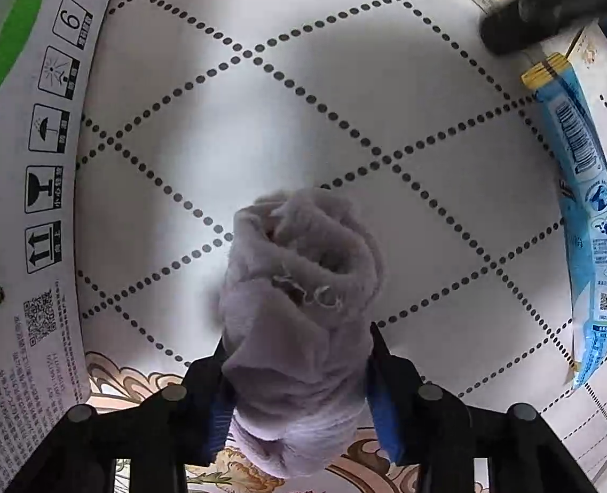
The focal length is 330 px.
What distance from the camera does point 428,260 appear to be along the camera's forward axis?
0.098 metres

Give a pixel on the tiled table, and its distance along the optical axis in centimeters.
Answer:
[297,57], 8.5 centimeters

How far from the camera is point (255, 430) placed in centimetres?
9.0

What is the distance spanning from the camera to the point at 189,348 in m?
0.105

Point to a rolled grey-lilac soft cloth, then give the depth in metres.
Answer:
(302, 287), 0.090 metres

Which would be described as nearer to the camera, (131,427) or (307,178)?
(131,427)

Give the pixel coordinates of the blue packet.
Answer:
(585, 212)

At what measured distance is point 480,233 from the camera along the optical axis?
3.78 inches

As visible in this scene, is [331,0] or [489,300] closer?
[331,0]

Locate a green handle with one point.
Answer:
[4, 55]

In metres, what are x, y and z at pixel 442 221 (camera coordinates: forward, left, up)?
(0.095, -0.043, 0.008)

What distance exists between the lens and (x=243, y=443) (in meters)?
0.102

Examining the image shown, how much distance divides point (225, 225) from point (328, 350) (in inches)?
1.87

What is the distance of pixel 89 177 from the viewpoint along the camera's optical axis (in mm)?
92

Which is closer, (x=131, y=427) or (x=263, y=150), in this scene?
(x=131, y=427)

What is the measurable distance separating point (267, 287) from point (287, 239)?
0.015 meters

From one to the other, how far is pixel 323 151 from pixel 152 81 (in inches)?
2.32

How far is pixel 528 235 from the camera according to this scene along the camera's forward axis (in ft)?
0.315

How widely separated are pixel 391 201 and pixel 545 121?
6.8 cm

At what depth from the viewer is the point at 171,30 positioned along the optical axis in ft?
0.269

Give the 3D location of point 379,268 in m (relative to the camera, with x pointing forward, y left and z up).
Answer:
(0.099, -0.023, -0.007)
